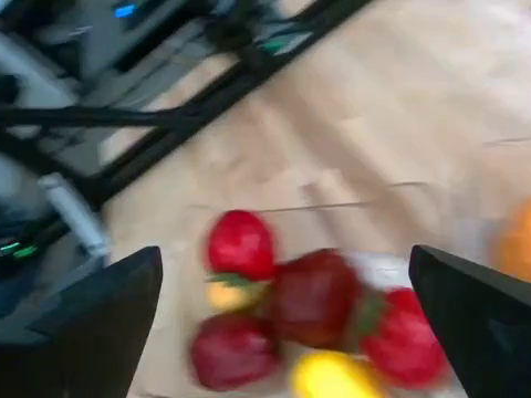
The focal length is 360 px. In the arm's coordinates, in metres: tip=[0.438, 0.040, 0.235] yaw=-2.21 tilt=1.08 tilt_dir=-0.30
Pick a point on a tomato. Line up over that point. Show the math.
Tomato: pixel (241, 242)
Where the gripper would land: (423, 366)
Offset right in the picture: about -0.109 m
Offset up in the picture: about 0.100 m
Picture right, in the arm's axes = (cos(yaw), sin(yaw)) = (cos(-2.21), sin(-2.21)) = (-0.597, -0.803)
Picture up, in the arm's axes = (-sin(yaw), cos(yaw)) = (0.803, -0.597)
Move = offset right * picture right + offset up * picture up = -0.109 * (-0.597, -0.803) + 0.100 * (0.803, -0.597) = (0.145, 0.028) m
Target = tip + move = (0.438, 0.040) + (0.145, 0.028) = (0.583, 0.068) m
Length of the move = sqrt(0.145^2 + 0.028^2) = 0.148 m
Lined up before the move (within 0.02 m)? 0.148 >= 0.02, so no
